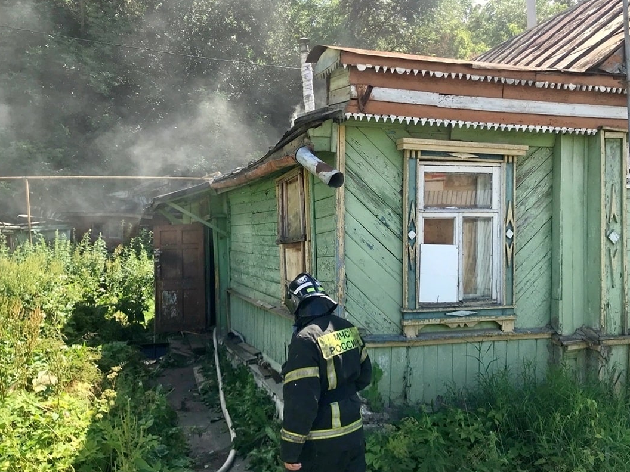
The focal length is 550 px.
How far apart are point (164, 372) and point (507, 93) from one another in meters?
7.08

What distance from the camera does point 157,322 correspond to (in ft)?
36.2

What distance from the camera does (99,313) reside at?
10.4 metres

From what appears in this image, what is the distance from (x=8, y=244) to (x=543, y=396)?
50.8ft

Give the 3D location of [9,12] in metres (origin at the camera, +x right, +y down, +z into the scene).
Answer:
(-12.90, -9.43, 23.33)

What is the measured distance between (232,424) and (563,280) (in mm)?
3993

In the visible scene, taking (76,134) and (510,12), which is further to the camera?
(510,12)

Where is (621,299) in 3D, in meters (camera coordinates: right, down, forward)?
(3.19, 0.66, 5.66)

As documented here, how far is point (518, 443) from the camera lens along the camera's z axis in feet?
15.4

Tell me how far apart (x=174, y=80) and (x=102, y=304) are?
1814cm

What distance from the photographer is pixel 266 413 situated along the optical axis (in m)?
6.38

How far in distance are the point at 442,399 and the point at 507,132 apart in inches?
107

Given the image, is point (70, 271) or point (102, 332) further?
point (70, 271)

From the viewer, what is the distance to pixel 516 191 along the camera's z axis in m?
5.54

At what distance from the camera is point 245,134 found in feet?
89.2

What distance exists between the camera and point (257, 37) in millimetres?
28512

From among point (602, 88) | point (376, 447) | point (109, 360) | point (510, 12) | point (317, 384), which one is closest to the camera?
point (317, 384)

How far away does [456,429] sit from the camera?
4.65 meters

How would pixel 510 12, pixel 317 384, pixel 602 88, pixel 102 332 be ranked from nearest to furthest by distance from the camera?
1. pixel 317 384
2. pixel 602 88
3. pixel 102 332
4. pixel 510 12

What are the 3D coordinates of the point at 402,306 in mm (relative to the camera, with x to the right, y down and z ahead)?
(832, 668, 5177)

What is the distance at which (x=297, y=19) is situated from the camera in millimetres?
29722

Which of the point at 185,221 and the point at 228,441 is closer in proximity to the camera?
the point at 228,441

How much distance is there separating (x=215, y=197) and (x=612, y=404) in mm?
7494
